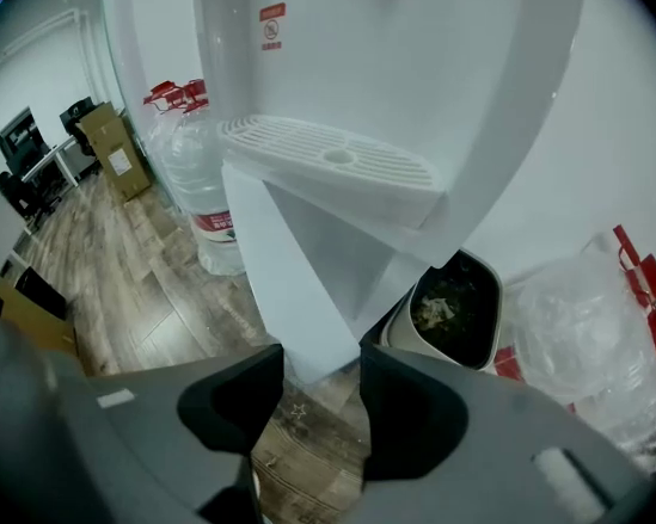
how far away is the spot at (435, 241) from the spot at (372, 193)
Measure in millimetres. 56 mm
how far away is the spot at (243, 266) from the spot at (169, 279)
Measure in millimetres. 319 mm
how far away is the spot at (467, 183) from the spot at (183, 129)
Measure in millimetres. 445 mm
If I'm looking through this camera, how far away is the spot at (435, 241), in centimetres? 11 cm
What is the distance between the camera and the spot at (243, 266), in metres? 0.55 m
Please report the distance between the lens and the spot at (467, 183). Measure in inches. 3 in
